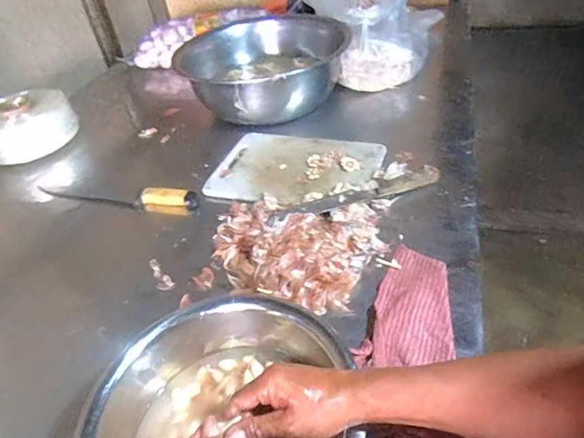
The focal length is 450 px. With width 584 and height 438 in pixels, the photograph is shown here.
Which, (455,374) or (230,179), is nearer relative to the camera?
(455,374)

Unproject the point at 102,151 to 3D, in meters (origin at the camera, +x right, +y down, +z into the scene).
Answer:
(-0.626, -0.223, 1.476)

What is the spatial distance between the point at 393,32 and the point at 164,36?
0.708 meters

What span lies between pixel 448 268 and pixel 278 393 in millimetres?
391

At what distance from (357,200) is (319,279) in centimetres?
20.2

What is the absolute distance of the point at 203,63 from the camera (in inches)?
44.12

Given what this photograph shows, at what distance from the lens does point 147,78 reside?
4.766 ft

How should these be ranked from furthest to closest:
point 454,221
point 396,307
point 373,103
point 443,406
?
point 373,103, point 454,221, point 396,307, point 443,406

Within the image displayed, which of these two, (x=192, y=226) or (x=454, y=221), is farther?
(x=192, y=226)

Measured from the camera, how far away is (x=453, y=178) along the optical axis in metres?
0.866

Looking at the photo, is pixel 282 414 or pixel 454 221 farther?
pixel 454 221

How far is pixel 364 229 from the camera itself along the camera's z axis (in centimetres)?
76.1

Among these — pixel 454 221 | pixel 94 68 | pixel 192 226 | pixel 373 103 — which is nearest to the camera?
pixel 454 221

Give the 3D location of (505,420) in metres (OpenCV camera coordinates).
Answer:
(0.176, 0.166, 0.368)

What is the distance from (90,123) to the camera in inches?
56.93

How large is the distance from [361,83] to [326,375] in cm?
89.3

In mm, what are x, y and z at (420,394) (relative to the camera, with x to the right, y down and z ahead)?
(112, 152, 388)

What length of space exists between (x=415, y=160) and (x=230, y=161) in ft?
1.316

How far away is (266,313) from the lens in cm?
55.7

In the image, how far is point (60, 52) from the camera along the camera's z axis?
1.447 m

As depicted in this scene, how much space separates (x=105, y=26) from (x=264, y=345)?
4.751ft

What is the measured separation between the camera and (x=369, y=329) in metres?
0.621

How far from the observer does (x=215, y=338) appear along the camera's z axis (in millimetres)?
595
